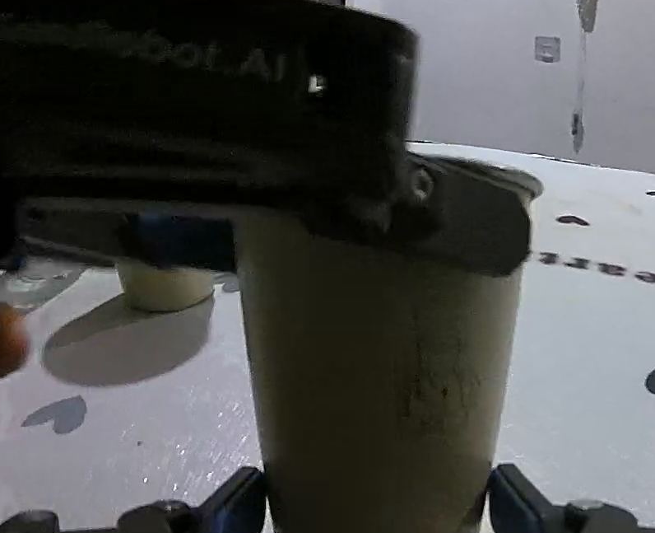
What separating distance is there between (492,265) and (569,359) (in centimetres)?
20.8

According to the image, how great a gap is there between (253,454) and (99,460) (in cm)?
6.2

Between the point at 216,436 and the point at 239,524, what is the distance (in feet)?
0.430

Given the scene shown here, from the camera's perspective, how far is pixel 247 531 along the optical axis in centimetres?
11.3

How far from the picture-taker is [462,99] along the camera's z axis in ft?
4.454

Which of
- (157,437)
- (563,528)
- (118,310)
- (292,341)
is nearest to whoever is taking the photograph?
(563,528)

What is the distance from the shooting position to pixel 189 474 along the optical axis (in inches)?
8.45

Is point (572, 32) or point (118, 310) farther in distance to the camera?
point (572, 32)

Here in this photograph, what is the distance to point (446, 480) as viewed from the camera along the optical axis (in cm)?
11.1

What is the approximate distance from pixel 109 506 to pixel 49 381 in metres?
0.101

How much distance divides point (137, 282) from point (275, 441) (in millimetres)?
240

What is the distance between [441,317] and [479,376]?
0.63 inches

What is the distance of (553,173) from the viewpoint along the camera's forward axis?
64.7cm

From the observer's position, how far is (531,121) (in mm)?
1297

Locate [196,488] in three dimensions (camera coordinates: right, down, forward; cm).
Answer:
(-4.9, 7.9, 20.7)

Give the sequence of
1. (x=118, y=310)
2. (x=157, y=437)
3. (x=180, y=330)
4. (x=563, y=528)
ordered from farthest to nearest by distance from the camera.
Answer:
(x=118, y=310) > (x=180, y=330) > (x=157, y=437) > (x=563, y=528)

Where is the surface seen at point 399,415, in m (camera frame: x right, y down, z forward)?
(0.013, 0.027, 0.109)

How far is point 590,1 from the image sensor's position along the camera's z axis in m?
1.139

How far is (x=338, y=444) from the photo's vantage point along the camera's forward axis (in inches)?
4.35

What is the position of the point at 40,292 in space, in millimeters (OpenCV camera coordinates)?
(-189, 14, 372)

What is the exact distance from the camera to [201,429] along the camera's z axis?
0.789 ft

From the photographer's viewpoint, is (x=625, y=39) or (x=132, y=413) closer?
(x=132, y=413)

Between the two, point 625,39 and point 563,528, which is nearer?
point 563,528
